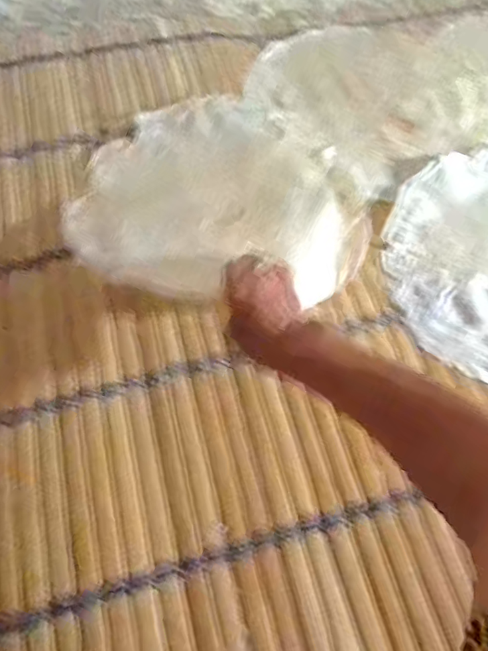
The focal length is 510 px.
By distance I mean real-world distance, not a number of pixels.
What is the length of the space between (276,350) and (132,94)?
475 millimetres

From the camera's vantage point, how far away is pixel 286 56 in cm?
76.2

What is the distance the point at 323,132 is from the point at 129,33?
13.22 inches

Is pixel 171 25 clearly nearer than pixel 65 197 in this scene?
No

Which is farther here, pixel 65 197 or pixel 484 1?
pixel 484 1

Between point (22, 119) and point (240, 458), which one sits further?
point (22, 119)

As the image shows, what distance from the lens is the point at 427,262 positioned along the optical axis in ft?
1.929

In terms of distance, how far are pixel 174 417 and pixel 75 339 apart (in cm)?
13.6

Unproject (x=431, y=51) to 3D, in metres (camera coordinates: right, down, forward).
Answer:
(0.287, -0.420, 0.783)

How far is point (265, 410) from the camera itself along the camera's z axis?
1.645 feet

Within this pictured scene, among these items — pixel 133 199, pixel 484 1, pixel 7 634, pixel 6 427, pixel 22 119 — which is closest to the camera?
pixel 7 634

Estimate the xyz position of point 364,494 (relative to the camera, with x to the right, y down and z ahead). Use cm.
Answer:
(10.9, 15.3, 46.3)

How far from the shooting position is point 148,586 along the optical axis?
42.8 cm

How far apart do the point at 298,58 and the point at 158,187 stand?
329 mm

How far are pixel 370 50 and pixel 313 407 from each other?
0.585 meters

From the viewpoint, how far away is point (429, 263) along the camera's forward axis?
0.588 meters

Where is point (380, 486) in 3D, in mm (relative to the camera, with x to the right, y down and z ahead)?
(124, 147, 468)

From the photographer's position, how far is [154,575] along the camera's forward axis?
43.2cm

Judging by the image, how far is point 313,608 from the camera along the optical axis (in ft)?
1.386

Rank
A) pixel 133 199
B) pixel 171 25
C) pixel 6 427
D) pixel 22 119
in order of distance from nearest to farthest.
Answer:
pixel 6 427 → pixel 133 199 → pixel 22 119 → pixel 171 25

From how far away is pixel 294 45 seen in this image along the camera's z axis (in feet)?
2.555

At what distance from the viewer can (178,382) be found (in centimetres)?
51.2

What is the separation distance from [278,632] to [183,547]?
102 millimetres
